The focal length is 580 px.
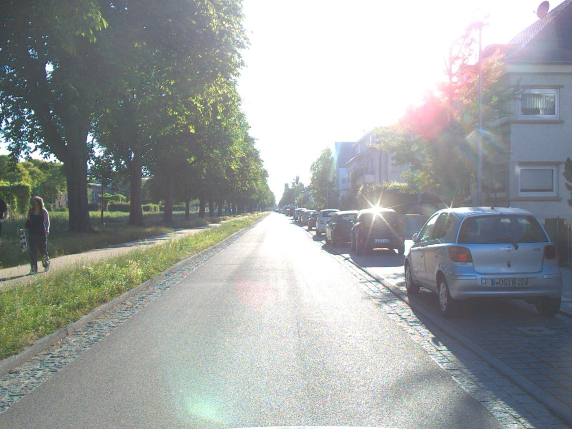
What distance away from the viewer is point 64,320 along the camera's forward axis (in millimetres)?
7411

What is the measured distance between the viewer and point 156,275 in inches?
493

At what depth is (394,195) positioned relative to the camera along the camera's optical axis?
116 ft

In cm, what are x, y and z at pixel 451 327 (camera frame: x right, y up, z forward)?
(216, -141, 758)

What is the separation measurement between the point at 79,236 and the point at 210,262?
28.2 feet

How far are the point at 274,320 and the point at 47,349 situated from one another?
279cm

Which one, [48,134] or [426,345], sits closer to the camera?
[426,345]

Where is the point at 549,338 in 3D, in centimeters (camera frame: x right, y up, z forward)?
(309, -139, 682)

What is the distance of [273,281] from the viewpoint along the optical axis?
11.9m

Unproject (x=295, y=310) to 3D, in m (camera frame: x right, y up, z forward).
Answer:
(0.14, -1.36, 8.65)

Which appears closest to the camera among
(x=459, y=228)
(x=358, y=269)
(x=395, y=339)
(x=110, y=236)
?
(x=395, y=339)

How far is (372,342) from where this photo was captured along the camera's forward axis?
6723 mm

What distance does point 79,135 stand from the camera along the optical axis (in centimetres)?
2513

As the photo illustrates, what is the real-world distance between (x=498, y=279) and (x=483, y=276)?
0.83 feet

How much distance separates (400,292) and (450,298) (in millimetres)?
2464

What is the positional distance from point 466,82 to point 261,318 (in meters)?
17.5

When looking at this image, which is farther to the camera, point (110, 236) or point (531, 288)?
point (110, 236)

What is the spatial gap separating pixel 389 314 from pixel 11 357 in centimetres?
501

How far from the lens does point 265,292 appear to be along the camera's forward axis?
10.4 metres

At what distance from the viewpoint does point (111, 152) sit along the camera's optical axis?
124 feet

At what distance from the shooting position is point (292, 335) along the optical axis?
6.93 metres

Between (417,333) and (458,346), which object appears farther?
(417,333)

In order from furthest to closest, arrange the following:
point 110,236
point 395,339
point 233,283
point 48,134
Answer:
point 48,134
point 110,236
point 233,283
point 395,339
